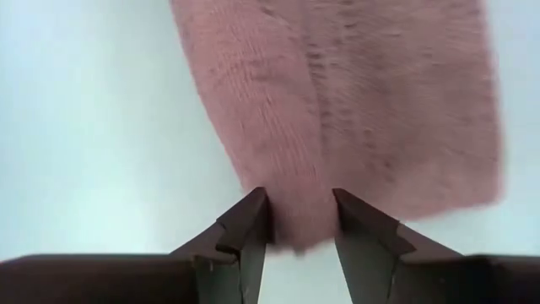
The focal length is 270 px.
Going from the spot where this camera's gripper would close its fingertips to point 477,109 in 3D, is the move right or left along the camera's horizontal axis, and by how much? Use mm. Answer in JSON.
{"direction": "right", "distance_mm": 99}

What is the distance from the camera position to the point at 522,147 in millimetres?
143

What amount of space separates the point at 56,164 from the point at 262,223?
0.209 m

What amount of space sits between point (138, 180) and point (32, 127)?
0.336ft

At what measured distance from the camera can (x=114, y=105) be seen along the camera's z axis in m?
0.203

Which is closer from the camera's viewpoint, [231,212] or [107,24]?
[231,212]

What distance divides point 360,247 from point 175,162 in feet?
0.485

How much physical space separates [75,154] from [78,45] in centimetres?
8.4

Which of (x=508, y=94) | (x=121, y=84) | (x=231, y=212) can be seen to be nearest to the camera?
(x=231, y=212)

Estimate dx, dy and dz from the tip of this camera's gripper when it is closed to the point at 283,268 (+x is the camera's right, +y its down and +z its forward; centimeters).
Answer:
(-0.2, 5.5, 6.4)

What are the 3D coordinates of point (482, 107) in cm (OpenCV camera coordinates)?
(11.2, -2.4, 14.4)

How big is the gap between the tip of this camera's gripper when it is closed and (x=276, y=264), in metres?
0.084

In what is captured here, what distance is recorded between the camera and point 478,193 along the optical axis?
147 millimetres

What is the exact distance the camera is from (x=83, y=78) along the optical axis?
207 millimetres

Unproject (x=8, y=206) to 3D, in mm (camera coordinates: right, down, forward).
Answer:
(-217, 44, 224)

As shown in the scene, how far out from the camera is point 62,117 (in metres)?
0.211

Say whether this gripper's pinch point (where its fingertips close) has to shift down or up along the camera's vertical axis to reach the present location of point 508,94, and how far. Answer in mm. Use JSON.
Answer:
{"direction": "up", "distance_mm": 50}

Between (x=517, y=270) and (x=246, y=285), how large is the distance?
5.4 cm

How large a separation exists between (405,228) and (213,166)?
136 mm

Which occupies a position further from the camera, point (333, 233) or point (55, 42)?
point (55, 42)

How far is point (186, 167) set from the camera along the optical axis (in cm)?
19.0

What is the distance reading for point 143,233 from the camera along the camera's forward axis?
0.658 feet

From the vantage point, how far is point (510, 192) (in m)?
0.145

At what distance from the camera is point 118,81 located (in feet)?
0.661

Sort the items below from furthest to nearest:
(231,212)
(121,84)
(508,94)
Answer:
(121,84) → (508,94) → (231,212)

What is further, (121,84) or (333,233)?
(121,84)

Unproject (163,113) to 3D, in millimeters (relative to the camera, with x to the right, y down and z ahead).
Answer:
(-76, -28, 193)
